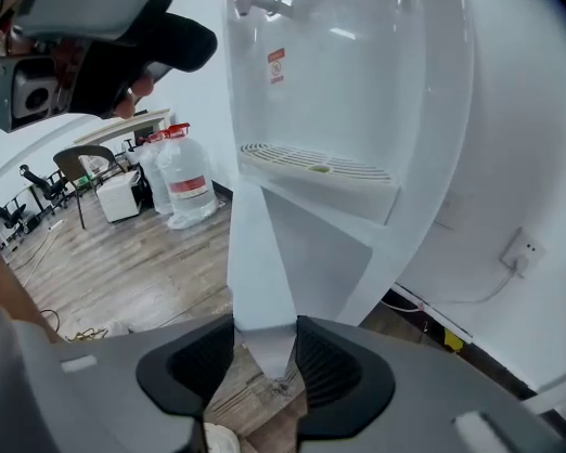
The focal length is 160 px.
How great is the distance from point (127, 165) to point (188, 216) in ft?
11.120

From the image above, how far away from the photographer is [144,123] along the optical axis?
3.908ft

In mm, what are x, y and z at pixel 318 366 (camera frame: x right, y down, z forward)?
(20, 71, 67)

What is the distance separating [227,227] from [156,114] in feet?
4.929

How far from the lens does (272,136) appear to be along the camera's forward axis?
0.703ft

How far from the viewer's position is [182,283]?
516 millimetres

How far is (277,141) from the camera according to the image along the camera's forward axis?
8.29 inches

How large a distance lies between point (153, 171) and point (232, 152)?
19.19 inches

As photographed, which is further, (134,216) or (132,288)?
(134,216)

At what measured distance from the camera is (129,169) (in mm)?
2521

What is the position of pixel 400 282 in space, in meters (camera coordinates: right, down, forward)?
(0.351, 0.158, 0.421)

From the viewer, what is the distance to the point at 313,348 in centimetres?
7.2

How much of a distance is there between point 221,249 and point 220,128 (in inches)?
26.49

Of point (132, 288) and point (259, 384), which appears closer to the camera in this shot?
point (259, 384)

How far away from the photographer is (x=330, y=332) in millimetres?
69

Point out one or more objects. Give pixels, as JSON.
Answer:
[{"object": "cabinet door", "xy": [262, 238]}]

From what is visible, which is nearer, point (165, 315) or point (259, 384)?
point (259, 384)

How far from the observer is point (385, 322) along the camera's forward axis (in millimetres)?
413
